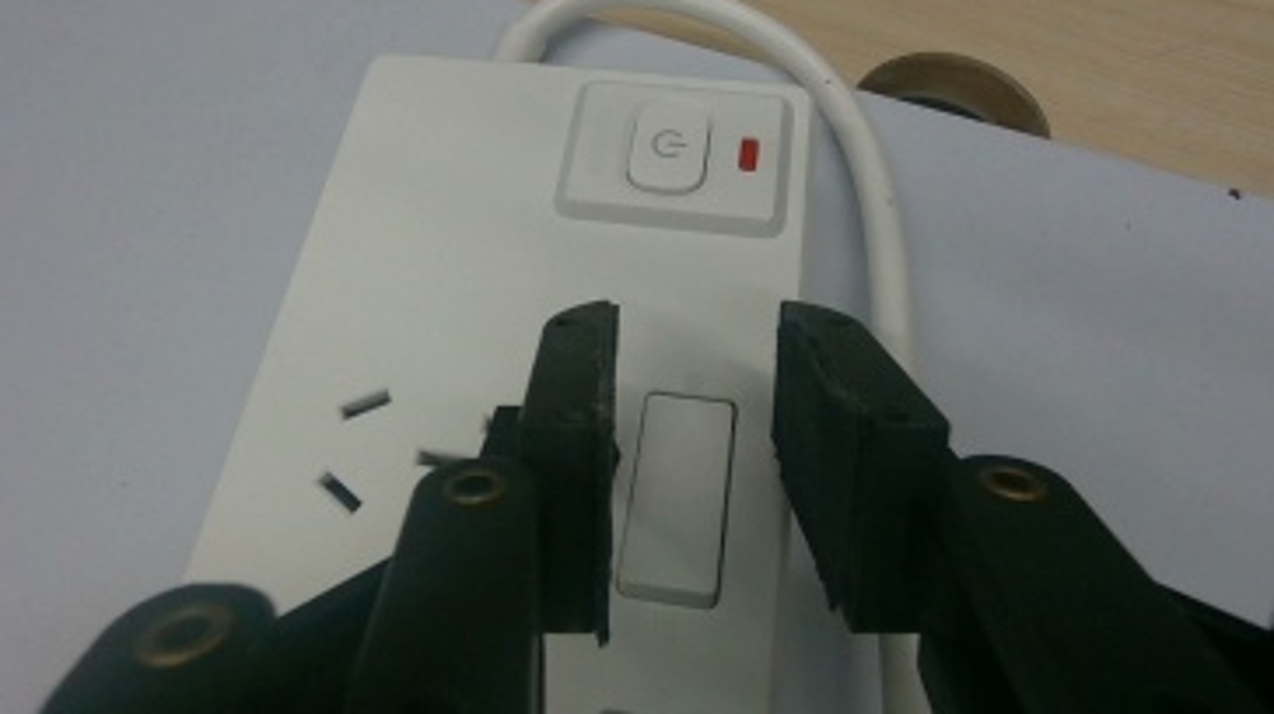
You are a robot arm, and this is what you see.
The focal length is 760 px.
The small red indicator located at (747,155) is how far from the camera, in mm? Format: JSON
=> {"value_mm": 129}
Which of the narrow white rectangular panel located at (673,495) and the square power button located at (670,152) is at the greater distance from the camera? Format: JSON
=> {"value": "square power button"}
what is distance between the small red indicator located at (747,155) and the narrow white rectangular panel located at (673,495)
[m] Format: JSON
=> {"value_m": 0.06}
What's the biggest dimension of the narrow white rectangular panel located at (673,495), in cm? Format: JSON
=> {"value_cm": 3}
